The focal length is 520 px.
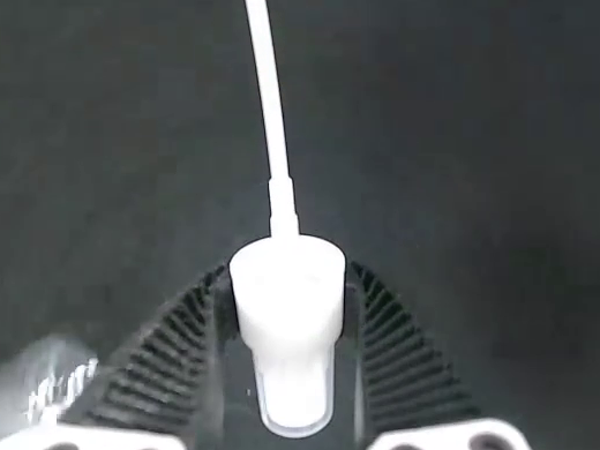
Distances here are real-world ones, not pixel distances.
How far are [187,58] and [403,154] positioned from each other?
3.51 inches

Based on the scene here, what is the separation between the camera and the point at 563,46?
184 millimetres

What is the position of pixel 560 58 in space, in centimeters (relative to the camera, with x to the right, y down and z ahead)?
(9.4, -6.0, 18.4)

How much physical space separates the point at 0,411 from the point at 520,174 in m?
0.212

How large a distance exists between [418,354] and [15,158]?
0.584 ft

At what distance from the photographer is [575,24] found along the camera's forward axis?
0.183m

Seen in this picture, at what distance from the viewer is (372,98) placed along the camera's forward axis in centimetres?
19.2

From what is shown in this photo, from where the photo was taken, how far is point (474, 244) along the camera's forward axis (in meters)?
0.192

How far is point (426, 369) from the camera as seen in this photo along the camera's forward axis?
0.096m

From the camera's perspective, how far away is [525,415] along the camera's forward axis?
0.194 metres

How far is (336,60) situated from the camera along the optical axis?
193 mm

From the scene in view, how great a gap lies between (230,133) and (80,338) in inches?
3.86

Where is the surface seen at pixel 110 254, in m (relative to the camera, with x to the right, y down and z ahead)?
(-0.073, 0.011, 0.205)

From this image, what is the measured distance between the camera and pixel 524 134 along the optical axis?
0.615 ft

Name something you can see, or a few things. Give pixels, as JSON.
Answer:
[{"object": "dip tube", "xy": [260, 62]}]
